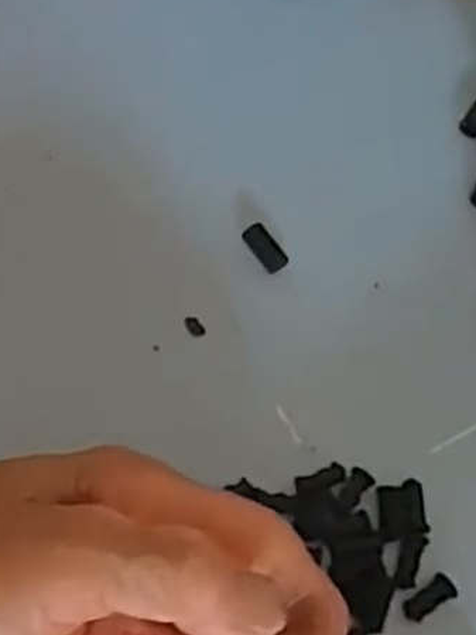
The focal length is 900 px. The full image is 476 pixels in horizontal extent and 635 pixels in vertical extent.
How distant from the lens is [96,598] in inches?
8.32

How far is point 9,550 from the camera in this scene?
0.684ft

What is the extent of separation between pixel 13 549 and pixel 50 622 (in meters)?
0.018

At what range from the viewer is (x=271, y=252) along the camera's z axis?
1.077ft

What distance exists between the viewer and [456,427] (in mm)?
320

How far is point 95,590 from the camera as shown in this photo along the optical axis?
21.1 cm

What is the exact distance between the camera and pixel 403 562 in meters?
0.296

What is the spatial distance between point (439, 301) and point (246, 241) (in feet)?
0.238

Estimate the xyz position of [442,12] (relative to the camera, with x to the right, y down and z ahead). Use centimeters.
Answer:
(8.9, -13.4, 39.2)

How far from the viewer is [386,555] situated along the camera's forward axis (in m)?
0.296

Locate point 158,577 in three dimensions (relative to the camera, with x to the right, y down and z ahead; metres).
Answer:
(-0.019, 0.059, 0.214)

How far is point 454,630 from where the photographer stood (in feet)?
0.957

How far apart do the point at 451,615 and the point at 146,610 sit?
4.65 inches

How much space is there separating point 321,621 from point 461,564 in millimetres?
79

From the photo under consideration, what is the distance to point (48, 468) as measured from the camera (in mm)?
233

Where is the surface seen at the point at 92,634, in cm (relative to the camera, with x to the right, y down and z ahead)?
(-3.9, 8.3, 24.6)

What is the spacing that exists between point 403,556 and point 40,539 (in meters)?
0.131

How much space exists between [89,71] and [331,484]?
307 millimetres
